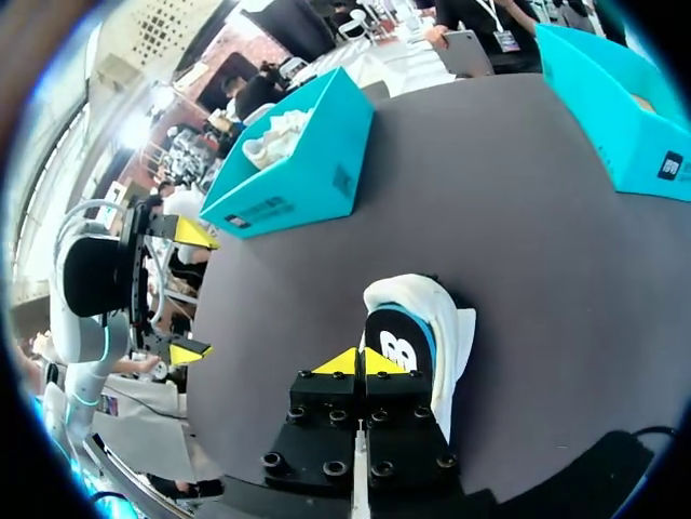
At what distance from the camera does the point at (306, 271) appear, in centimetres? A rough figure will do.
36 cm

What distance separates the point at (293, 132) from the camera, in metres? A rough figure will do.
0.42 m

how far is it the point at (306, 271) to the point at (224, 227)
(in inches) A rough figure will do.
11 in

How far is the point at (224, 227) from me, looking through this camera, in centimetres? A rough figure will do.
47 cm

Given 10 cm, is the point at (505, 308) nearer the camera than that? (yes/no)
no

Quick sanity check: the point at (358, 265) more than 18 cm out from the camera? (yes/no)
yes

